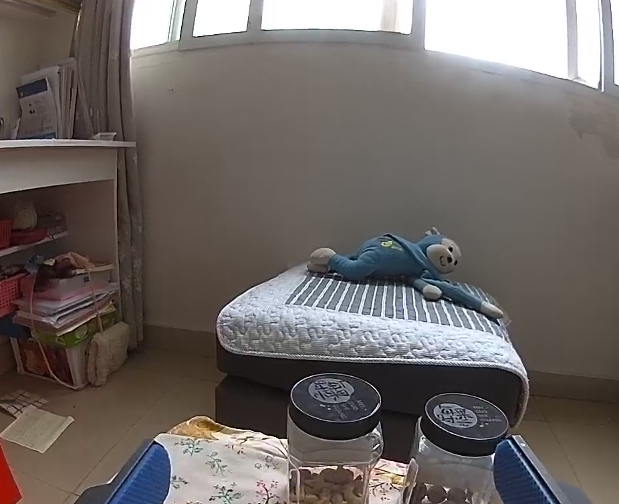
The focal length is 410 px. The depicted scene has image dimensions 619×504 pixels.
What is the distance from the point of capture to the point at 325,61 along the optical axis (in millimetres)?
1176

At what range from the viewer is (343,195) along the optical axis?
123.0 centimetres

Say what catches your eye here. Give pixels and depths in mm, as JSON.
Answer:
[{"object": "low bed", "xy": [373, 335], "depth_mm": 676}]

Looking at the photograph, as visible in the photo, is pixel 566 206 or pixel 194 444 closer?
pixel 194 444

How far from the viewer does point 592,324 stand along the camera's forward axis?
113.6 cm

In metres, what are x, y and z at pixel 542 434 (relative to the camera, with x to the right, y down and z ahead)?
(0.675, 0.500, 0.967)

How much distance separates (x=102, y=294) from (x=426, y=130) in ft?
3.592

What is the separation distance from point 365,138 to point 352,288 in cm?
51.2

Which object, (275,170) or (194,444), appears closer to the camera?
(194,444)

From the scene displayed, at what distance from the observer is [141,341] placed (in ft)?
4.465

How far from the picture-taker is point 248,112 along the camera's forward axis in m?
1.239

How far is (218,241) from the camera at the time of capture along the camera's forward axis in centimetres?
132.4

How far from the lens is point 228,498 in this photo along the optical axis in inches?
16.71

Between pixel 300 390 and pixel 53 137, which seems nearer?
pixel 300 390

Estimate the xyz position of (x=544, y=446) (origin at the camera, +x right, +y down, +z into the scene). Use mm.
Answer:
(653, 510, 912)

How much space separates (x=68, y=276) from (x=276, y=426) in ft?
2.614

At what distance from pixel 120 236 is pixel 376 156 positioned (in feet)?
2.796

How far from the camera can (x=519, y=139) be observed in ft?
3.627
